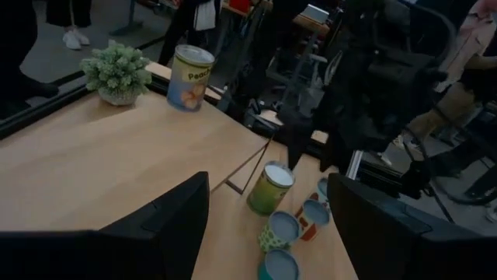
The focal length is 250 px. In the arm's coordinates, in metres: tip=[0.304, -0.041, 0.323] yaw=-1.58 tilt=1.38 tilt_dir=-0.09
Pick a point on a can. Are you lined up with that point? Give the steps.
Can: pixel (194, 59)
Going straight down, the gripper lands: below the image
Error right in the image ≈ -0.085 m
Error up in the image ≈ 0.344 m
Image right, in the arm's axes = (cos(yaw), sin(yaw)) = (cos(-1.58), sin(-1.58)) = (-0.009, -1.000)
Image up, in the arm's axes = (-sin(yaw), cos(yaw)) = (1.000, -0.009)
Move = error right * image right + error up * image up = -0.085 * (-0.009, -1.000) + 0.344 * (1.000, -0.009) = (0.345, 0.082) m
Target = tip + move = (0.304, -0.041) + (0.345, 0.082) = (0.649, 0.041) m
Length of the move = sqrt(0.345^2 + 0.082^2) = 0.355 m
Lined up (within 0.02 m)? 0.355 >= 0.02, so no
